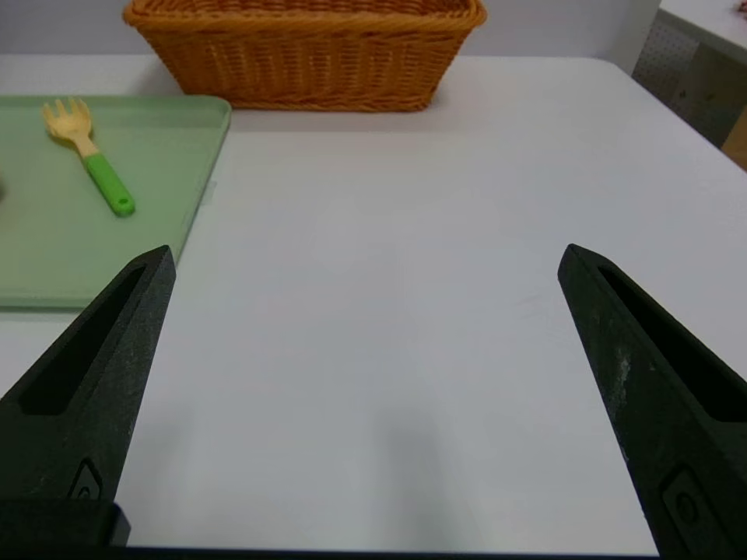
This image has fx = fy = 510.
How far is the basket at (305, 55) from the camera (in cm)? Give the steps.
Physical size ≈ 24.4 cm
Edges: (159, 56), (454, 56)
Size in the image = 454 - 159 = 295 px
Depth = focal length · physical size / size in the image = 510 · 24.4 / 295 = 42.2 cm
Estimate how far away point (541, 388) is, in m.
0.23
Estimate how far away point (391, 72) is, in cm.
42.0
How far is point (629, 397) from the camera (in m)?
0.09
